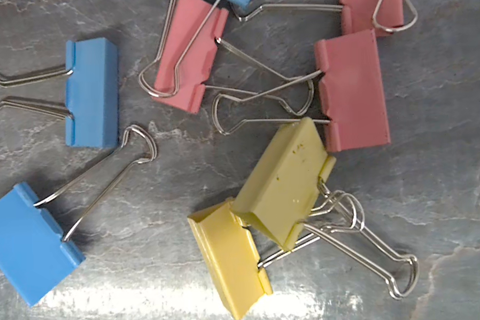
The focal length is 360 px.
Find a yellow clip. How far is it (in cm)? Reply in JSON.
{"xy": [274, 201], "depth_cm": 16.0}
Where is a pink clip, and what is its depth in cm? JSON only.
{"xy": [353, 99], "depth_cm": 17.1}
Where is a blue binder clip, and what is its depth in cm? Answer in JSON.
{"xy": [35, 255], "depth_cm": 18.3}
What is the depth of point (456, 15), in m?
0.181
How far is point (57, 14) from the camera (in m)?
0.197
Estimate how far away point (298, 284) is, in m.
0.192
